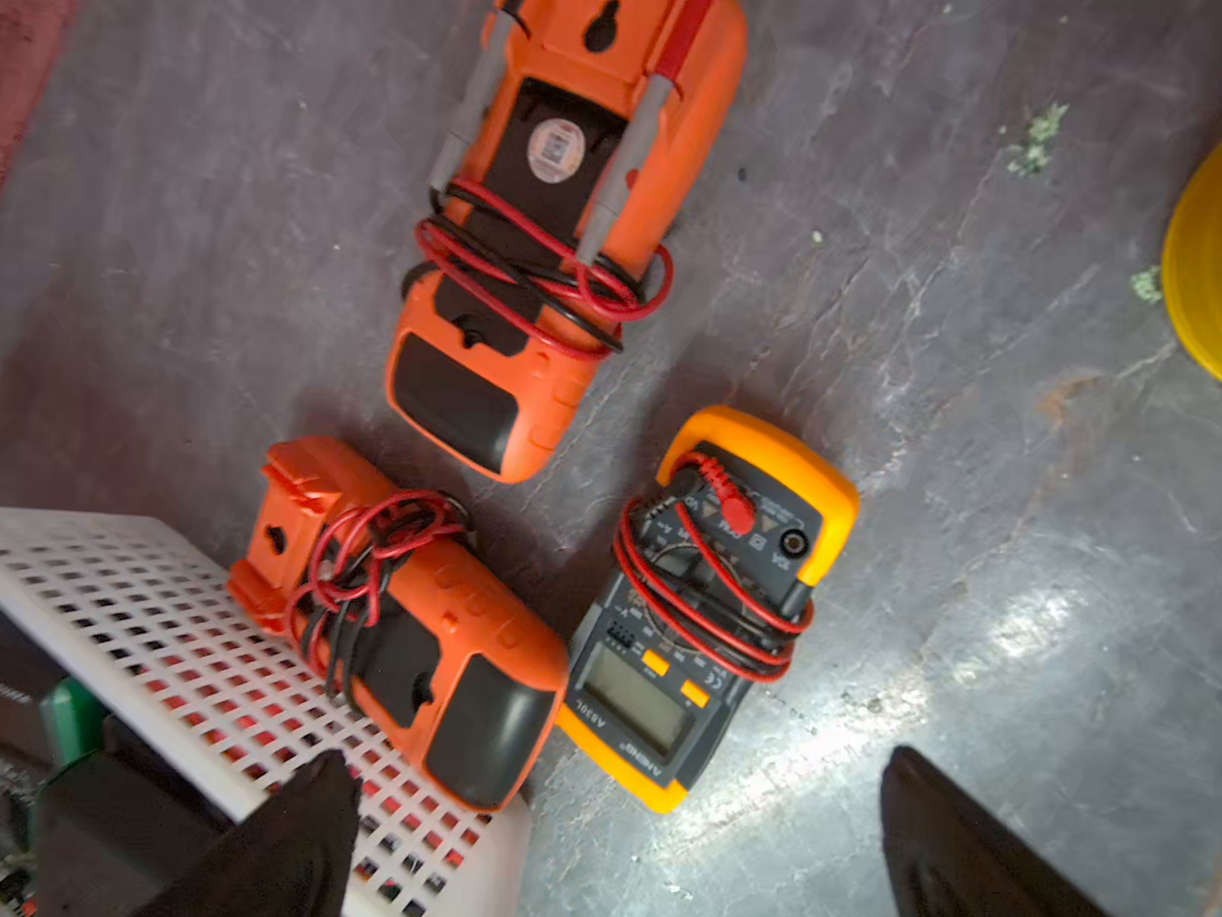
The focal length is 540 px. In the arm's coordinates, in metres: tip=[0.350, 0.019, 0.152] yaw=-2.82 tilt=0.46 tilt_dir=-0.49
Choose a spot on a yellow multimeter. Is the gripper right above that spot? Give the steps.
Yellow multimeter: pixel (696, 617)
Spot straight below the gripper: (701, 598)
Error right in the picture ≈ -0.001 m
Error up in the picture ≈ -0.005 m
Picture right, in the arm's axes = (cos(yaw), sin(yaw)) = (cos(-2.82), sin(-2.82)) = (-0.949, -0.316)
Picture up, in the arm's axes = (-sin(yaw), cos(yaw)) = (0.316, -0.949)
Move = error right · picture right + error up · picture up = -0.001 · (-0.949, -0.316) + (-0.005) · (0.316, -0.949) = (-0.001, 0.005) m
Goal = tip + move = (0.350, 0.019) + (-0.001, 0.005) = (0.349, 0.024) m
Distance to move = √((-0.001)² + 0.005²) = 0.005 m
Lined up (within 0.02 m)? 0.005 < 0.02, so yes
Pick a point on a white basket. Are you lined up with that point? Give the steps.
White basket: pixel (115, 593)
Spot straight below the gripper: (701, 598)
Error right in the picture ≈ -0.242 m
Error up in the picture ≈ -0.016 m
Picture right, in the arm's axes = (cos(yaw), sin(yaw)) = (cos(-2.82), sin(-2.82)) = (-0.949, -0.316)
Picture up, in the arm's axes = (-sin(yaw), cos(yaw)) = (0.316, -0.949)
Move = error right · picture right + error up · picture up = -0.242 · (-0.949, -0.316) + (-0.016) · (0.316, -0.949) = (0.225, 0.092) m
Goal = tip + move = (0.350, 0.019) + (0.225, 0.092) = (0.575, 0.111) m
Distance to move = √(0.225² + 0.092²) = 0.243 m
Lined up (within 0.02 m)? 0.243 ≥ 0.02, so no
